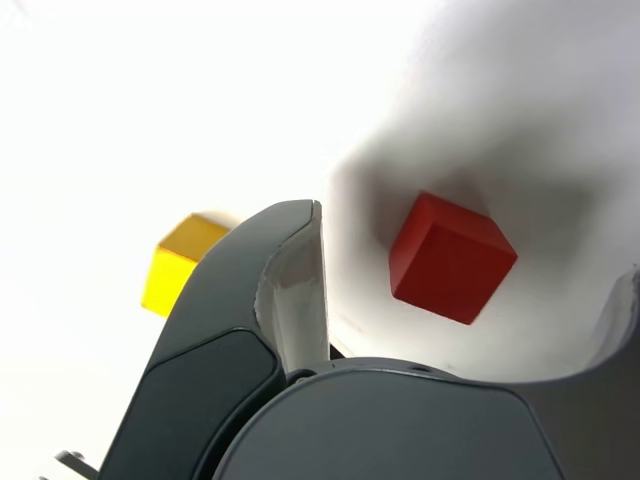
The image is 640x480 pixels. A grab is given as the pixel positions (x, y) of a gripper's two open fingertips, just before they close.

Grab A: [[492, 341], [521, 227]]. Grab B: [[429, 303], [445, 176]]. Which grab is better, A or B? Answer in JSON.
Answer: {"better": "B", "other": "slips"}

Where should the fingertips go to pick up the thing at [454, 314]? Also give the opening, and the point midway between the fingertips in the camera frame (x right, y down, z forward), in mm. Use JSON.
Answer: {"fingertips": [[369, 203], [522, 267]], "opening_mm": 85, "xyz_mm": [65, -2, 194]}

